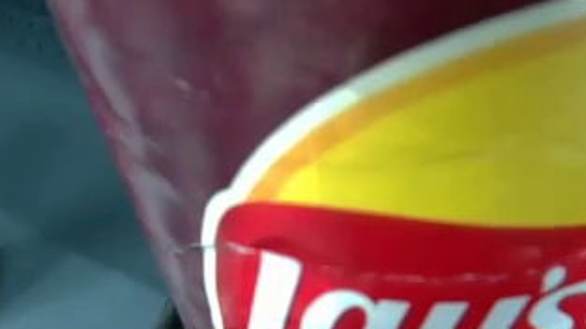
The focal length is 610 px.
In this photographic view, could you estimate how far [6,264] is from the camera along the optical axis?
17.53 inches

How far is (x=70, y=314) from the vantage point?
1.321 feet

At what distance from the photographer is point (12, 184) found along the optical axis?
51.5 cm

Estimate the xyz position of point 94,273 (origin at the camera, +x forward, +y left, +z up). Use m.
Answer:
(0.429, 0.136, -0.076)

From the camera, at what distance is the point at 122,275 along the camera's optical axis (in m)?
0.424

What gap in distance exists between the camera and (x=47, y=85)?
2.036 feet

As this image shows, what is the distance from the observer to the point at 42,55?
0.618 meters

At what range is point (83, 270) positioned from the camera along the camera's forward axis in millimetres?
432

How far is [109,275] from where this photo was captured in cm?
42.6

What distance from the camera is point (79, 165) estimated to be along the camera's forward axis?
52.4 centimetres
